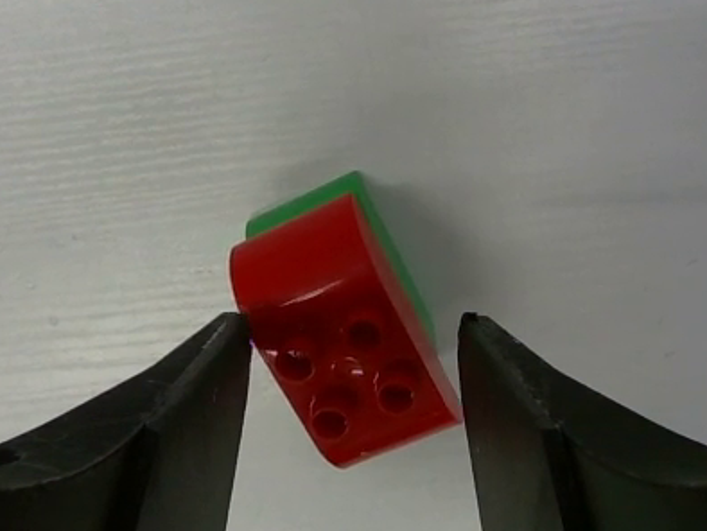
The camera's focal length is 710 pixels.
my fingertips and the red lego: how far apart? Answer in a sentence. I estimate 3 mm.
